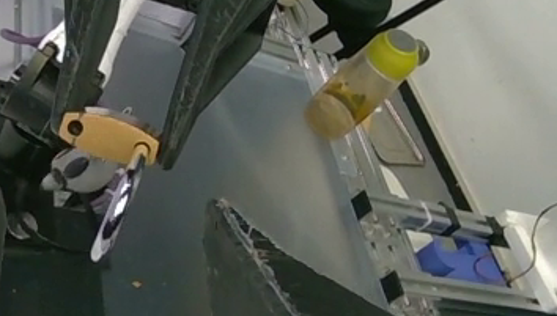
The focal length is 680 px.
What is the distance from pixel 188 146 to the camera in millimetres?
824

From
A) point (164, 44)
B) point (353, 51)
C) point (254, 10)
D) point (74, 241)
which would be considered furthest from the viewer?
point (353, 51)

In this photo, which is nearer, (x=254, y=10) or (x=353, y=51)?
(x=254, y=10)

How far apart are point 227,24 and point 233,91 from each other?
0.740m

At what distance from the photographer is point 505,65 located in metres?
2.678

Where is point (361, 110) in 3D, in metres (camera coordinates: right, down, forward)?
(0.110, -0.067, 1.011)

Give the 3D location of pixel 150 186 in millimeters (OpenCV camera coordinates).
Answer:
(-142, 32, 743)

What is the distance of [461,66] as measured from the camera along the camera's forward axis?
9.314ft

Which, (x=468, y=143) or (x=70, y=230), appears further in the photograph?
(x=468, y=143)

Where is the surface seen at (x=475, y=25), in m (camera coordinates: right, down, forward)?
(0.731, -0.509, 2.812)

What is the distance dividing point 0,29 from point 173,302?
1.228ft

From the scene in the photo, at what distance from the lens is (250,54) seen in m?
0.263

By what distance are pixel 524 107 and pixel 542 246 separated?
1.634 meters

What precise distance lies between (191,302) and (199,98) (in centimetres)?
49.6

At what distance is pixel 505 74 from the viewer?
105.18 inches

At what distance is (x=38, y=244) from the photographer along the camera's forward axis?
608 mm

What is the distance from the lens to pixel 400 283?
2.903ft

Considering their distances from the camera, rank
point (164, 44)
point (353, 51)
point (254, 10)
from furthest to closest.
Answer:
point (353, 51)
point (164, 44)
point (254, 10)

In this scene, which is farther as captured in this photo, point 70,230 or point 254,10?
point 70,230

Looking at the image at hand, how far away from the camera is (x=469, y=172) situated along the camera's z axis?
2.734 m

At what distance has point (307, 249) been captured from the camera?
0.848 m

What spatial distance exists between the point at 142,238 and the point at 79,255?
0.262ft

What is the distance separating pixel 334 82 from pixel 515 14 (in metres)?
1.874
